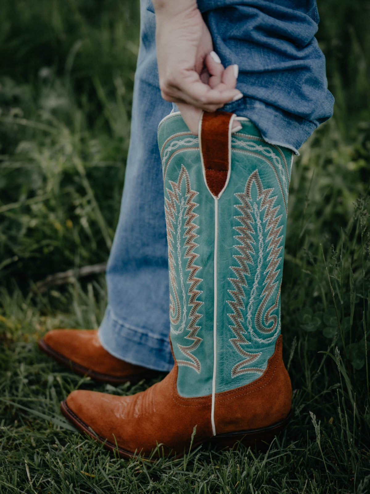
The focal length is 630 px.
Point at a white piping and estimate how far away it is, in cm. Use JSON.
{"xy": [215, 248], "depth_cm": 74.3}
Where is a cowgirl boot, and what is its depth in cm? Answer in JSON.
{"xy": [211, 299], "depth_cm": 76.6}
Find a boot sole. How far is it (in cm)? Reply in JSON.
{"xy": [218, 441], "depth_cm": 83.4}
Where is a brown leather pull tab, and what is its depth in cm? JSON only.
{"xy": [216, 149], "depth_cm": 69.7}
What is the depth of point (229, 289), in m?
0.761
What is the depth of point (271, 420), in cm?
81.5
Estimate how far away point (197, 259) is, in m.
0.755
